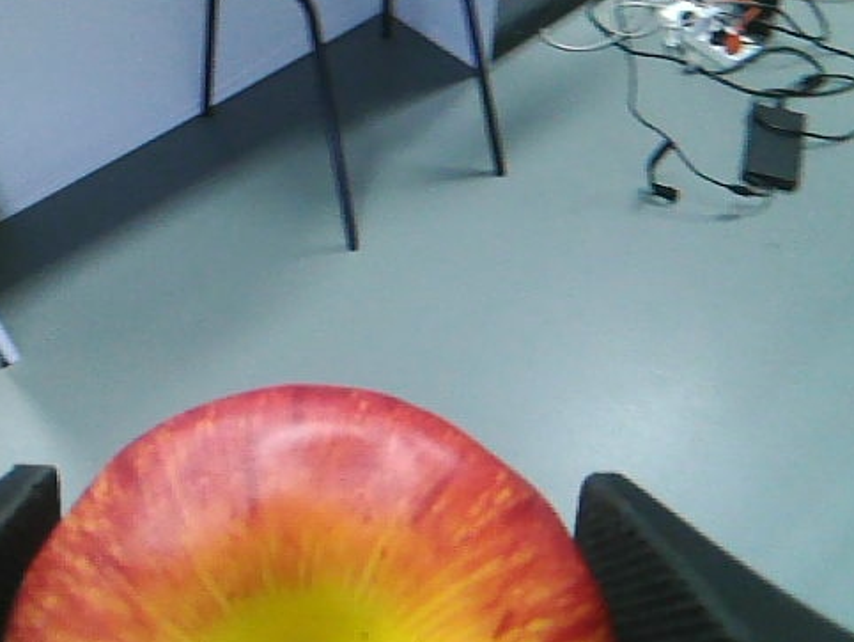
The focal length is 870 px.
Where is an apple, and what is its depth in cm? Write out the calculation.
Pixel: (300, 577)
Opposite edges: (27, 576), (590, 576)
Apparent size = 590 - 27 = 563 px
Real size: about 6.5 cm
Depth = focal length * real size / apparent size = 870 * 6.5 / 563 = 10.0 cm
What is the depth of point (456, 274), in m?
1.580
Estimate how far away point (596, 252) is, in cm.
159.4
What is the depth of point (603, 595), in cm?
10.2
